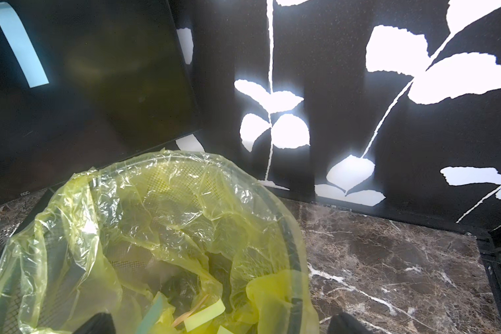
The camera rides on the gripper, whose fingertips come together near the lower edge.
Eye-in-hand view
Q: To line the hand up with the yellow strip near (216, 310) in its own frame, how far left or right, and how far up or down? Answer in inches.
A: left: 0.2, then down: 8.6
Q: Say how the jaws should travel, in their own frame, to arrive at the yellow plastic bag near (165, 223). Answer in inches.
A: left: 3.0, then down: 3.2, then forward: 7.7
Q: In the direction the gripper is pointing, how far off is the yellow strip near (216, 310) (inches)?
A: 7.0
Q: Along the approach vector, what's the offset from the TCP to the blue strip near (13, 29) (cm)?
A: 20.2
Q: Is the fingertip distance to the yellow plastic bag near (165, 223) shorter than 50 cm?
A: yes
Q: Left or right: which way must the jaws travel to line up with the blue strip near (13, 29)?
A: left
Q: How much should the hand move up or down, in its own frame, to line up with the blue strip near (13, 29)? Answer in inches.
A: up: 5.1
